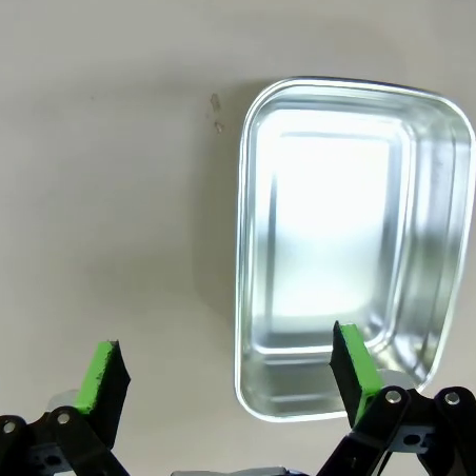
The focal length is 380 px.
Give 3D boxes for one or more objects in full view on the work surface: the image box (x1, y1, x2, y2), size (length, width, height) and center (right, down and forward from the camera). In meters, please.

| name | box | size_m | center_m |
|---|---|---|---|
| silver metal tray | [235, 78, 476, 421] | [0.184, 0.125, 0.053] | [0.063, 0.009, 0.214] |

